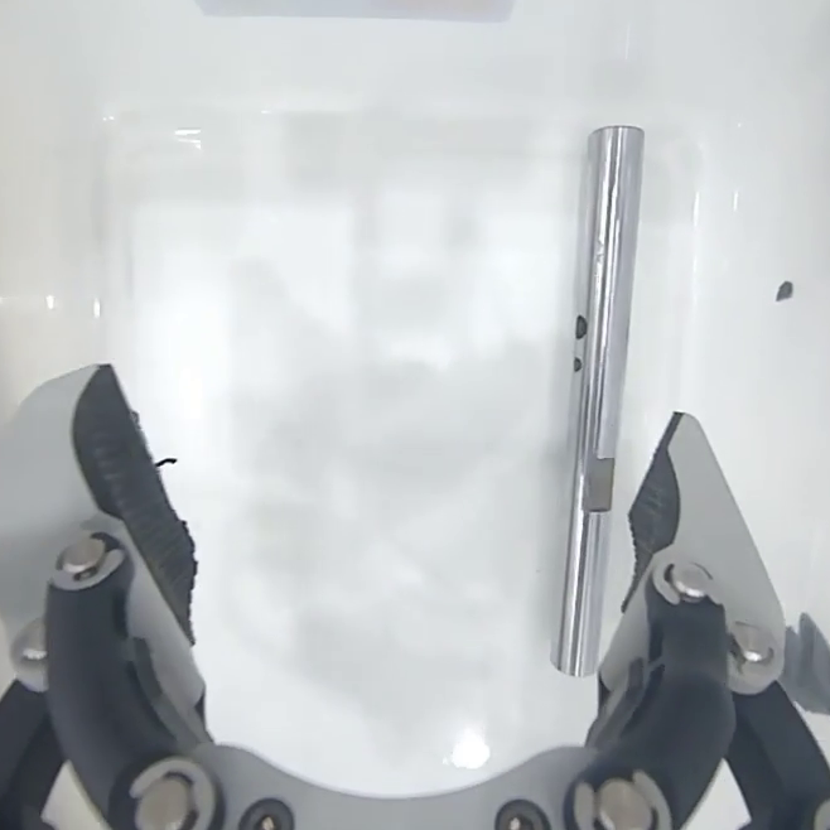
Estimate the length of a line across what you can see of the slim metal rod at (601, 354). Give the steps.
Actual span ≈ 16.3 cm
Edges: (581, 677), (616, 126)
Span in pixels = √((616 − 581)² + (677 − 126)²) = 552 px
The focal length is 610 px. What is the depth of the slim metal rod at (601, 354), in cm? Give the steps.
Depth = focal length × actual span / span in pixels = 610 × 16.3 / 552 = 18.0 cm
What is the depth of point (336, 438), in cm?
18.1
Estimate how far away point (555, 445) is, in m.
0.18
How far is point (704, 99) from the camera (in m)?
0.15
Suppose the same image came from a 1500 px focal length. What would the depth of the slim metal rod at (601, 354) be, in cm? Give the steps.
Depth = focal length × actual span / span in pixels = 1500 × 16.3 / 552 = 44.3 cm
